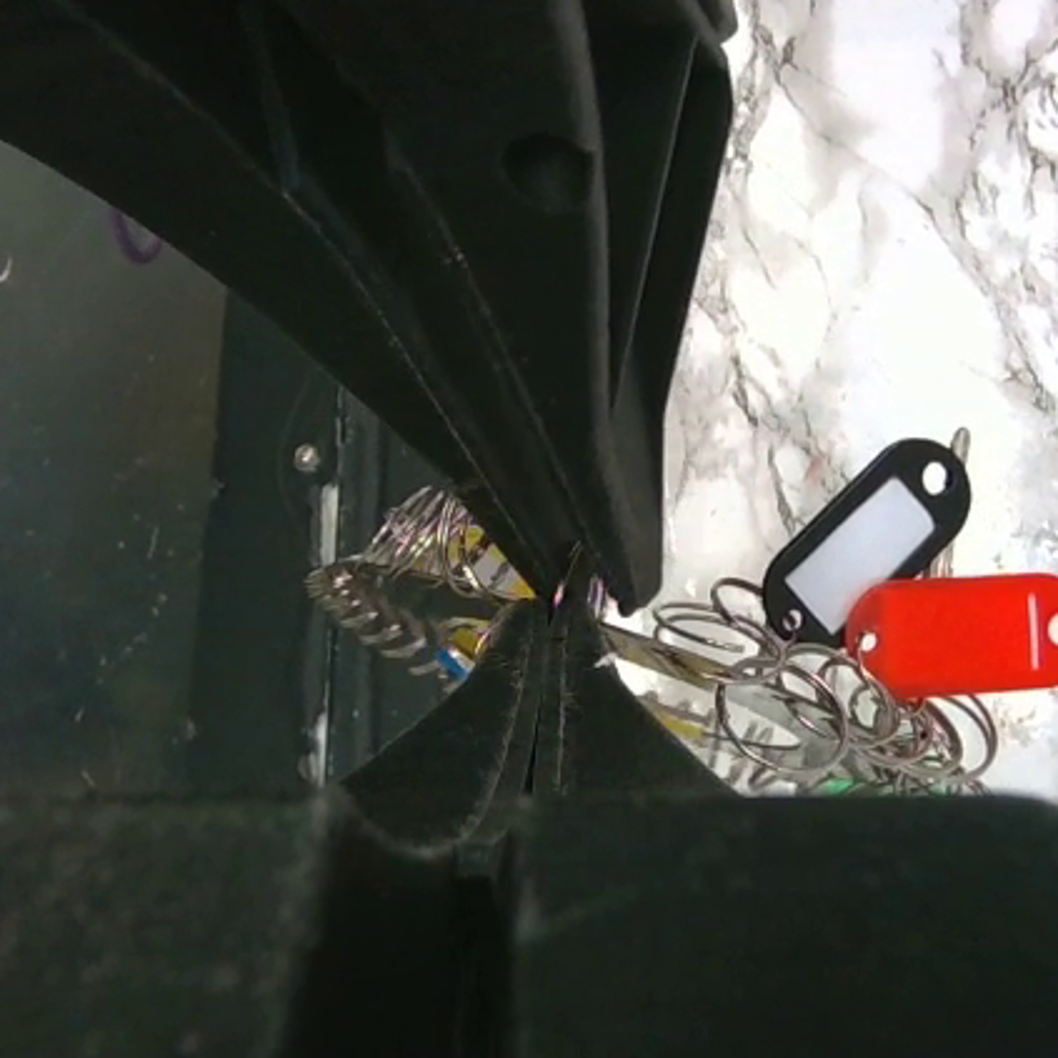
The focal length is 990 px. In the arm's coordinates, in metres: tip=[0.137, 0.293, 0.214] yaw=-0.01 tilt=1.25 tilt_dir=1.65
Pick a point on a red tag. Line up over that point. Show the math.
Red tag: at (996, 631)
Spot straight below the gripper: (732, 759)
Gap right in the image ≈ 0.070 m
Gap up in the image ≈ 0.006 m
Image right, in the arm's axes = (cos(yaw), sin(yaw)) = (cos(-0.01), sin(-0.01)) = (1.000, -0.010)
Image up, in the arm's axes = (-sin(yaw), cos(yaw)) = (0.010, 1.000)
Move = gap right × image right + gap up × image up = 0.070 × (1.000, -0.010) + 0.006 × (0.010, 1.000) = (0.070, 0.005) m
Goal = tip + move = (0.137, 0.293) + (0.070, 0.005) = (0.207, 0.298) m
Distance to move = √(0.070² + 0.005²) = 0.070 m
Lined up already (within 0.02 m)? 0.070 ≥ 0.02, so no
